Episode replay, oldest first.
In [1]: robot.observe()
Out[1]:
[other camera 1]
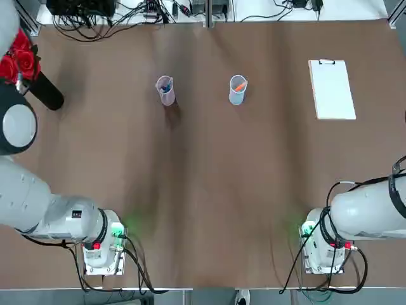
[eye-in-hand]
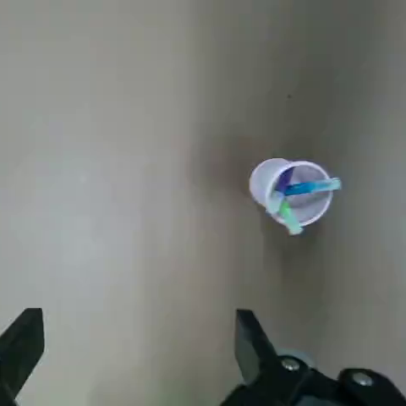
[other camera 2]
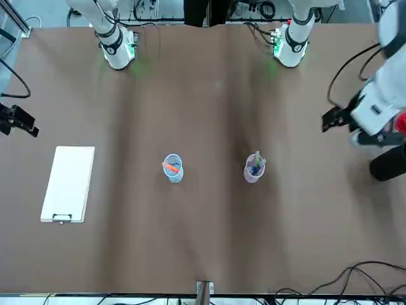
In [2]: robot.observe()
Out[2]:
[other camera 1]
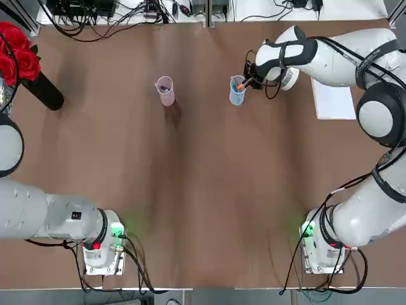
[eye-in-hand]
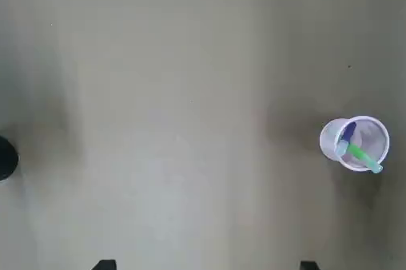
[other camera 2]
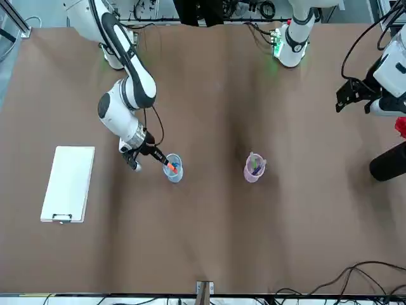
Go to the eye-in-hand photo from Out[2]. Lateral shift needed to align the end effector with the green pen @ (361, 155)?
0.223 m right
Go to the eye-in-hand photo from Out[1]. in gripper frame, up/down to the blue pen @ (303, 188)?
0.039 m up
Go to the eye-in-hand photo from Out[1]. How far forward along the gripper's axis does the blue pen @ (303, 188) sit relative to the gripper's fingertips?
0.311 m
